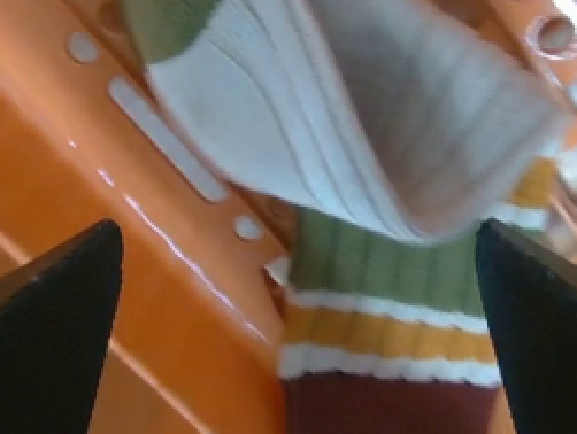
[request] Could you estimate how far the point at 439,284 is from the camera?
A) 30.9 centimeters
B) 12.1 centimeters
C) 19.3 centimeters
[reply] C
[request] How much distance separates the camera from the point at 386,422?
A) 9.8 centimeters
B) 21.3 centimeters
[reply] B
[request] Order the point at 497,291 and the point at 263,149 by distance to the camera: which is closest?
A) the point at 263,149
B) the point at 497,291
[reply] B
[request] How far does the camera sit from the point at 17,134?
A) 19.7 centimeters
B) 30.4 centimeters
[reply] A
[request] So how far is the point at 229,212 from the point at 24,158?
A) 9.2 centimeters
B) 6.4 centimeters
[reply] B
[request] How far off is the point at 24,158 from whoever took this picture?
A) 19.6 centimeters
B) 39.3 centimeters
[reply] A
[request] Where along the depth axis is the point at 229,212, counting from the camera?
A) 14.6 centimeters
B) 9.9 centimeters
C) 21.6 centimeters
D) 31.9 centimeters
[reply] C
